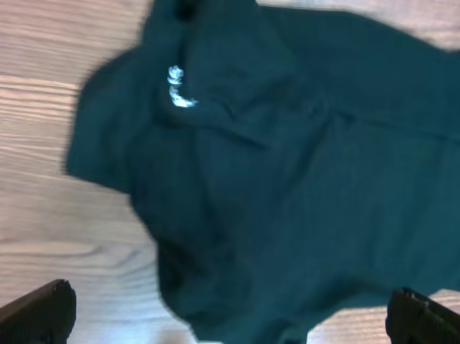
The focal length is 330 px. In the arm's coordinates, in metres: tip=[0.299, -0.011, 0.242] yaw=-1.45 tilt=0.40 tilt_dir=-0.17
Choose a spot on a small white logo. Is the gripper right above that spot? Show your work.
Small white logo: pixel (183, 102)
Where the gripper would land: (203, 197)
Offset right in the image: about -0.019 m
Offset up in the image: about 0.087 m
Image right, in the arm's axes = (cos(yaw), sin(yaw)) = (cos(-1.45), sin(-1.45)) = (0.121, -0.993)
Image up, in the arm's axes = (-sin(yaw), cos(yaw)) = (0.993, 0.121)
Move = offset right * image right + offset up * image up = -0.019 * (0.121, -0.993) + 0.087 * (0.993, 0.121) = (0.084, 0.029) m
New position = tip + move = (0.299, -0.011) + (0.084, 0.029) = (0.383, 0.018) m
Distance to move = sqrt(0.084^2 + 0.029^2) = 0.089 m
Lined up (within 0.02 m)? 0.089 >= 0.02, so no
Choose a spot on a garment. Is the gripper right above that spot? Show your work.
Garment: pixel (327, 152)
Where the gripper would land: (203, 197)
Offset right in the image: about 0.133 m
Offset up in the image: about 0.047 m
Image right, in the arm's axes = (cos(yaw), sin(yaw)) = (cos(-1.45), sin(-1.45)) = (0.121, -0.993)
Image up, in the arm's axes = (-sin(yaw), cos(yaw)) = (0.993, 0.121)
Move = offset right * image right + offset up * image up = 0.133 * (0.121, -0.993) + 0.047 * (0.993, 0.121) = (0.063, -0.126) m
New position = tip + move = (0.299, -0.011) + (0.063, -0.126) = (0.362, -0.137) m
Distance to move = sqrt(0.063^2 + (-0.126)^2) = 0.141 m
Lined up (within 0.02 m)? 0.141 >= 0.02, so no
